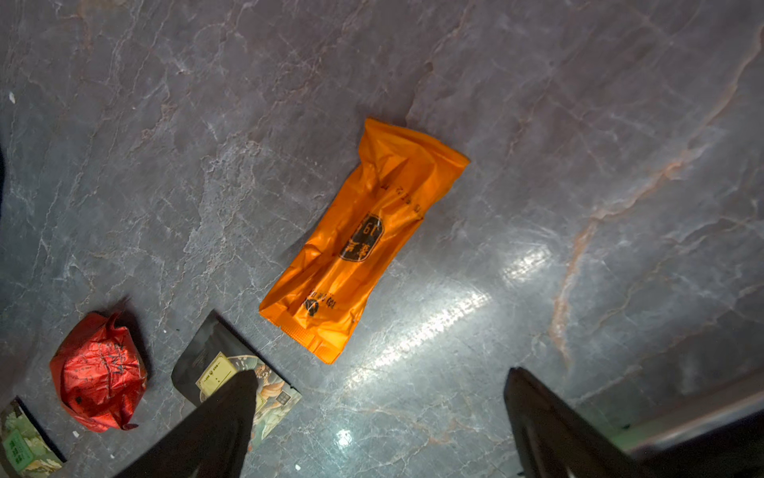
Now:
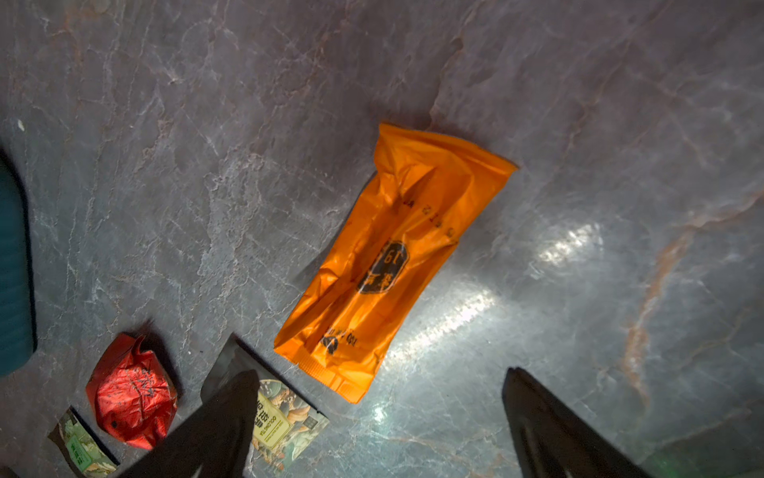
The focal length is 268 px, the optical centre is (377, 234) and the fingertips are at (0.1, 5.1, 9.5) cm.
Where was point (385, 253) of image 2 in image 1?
[364, 224]
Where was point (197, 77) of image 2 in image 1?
[205, 70]
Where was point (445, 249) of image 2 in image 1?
[413, 223]
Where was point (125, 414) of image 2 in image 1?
[91, 391]
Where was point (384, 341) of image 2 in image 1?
[360, 301]
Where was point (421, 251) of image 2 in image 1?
[394, 225]
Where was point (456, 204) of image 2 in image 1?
[422, 186]
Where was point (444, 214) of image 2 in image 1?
[413, 193]
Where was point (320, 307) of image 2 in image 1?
[303, 277]
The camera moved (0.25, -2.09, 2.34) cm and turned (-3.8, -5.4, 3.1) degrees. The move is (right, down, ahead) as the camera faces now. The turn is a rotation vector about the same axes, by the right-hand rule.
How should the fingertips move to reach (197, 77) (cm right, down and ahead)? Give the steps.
Same point in image 1: (205, 70)
Lens distortion: small
Without the rotation = (205, 70) rotated by (3.8, 5.4, -3.1) degrees = (224, 64)
Disparity in x = 224 - 197 = 27 px
Pixels from centre = 224 - 377 = -153 px
Depth = (focal length · move right - pixels from centre · move ahead) / disparity = (268 · 0.25 - (-153) · 2.34) / 27 = (67 - (-358.02)) / 27 = 425.02 / 27 = 15.7 cm
Right of the camera ≈ -10.5 cm
Down from the camera ≈ -8.6 cm
From the fingertips = (right, down, depth) - fingertips = (-10.5, -8.6, 15.7) - (0.1, 5.1, 9.5) = (-10.6, -13.7, 6.2) cm
Would the fingertips close on that exact spot? no
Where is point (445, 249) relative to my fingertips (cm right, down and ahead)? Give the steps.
Same point in image 1: (413, 223)
Lens distortion: small
Without the rotation = (413, 223) rotated by (3.8, 5.4, -3.1) degrees = (438, 202)
Disparity in y = 202 - 249 = -47 px
Pixels from centre = 202 - 234 = -32 px
Depth = (focal length · move down - pixels from centre · move ahead) / disparity = (268 · (-2.09) - (-32) · 2.34) / (-47) = (-560.12 - (-74.88)) / (-47) = -485.24 / (-47) = 10.3 cm
Right of the camera = (x - centre x) · depth / focal length = (445 - 377) · 10.3 / 268 = 2.6 cm
Down from the camera = (y - centre y) · depth / focal length = (249 - 234) · 10.3 / 268 = 0.6 cm
From the fingertips = (right, down, depth) - fingertips = (2.6, 0.6, 10.3) - (0.1, 5.1, 9.5) = (2.5, -4.5, 0.8) cm
Would the fingertips close on that exact spot? no
